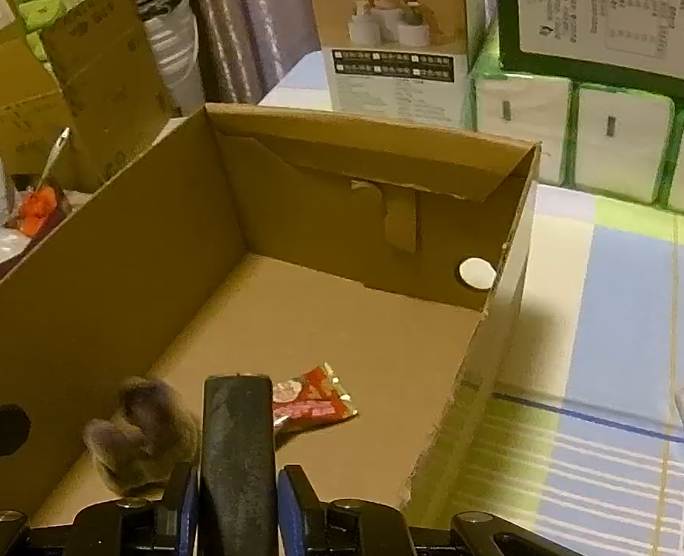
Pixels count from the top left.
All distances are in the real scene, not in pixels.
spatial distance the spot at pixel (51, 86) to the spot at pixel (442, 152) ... 94.6 cm
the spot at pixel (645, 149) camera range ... 41.0 cm
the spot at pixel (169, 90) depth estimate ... 142.3 cm
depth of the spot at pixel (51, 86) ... 96.9 cm
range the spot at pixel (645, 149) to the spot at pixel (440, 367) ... 25.2 cm
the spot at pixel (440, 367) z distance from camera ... 34.7 cm
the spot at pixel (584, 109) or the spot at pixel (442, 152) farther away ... the spot at pixel (584, 109)
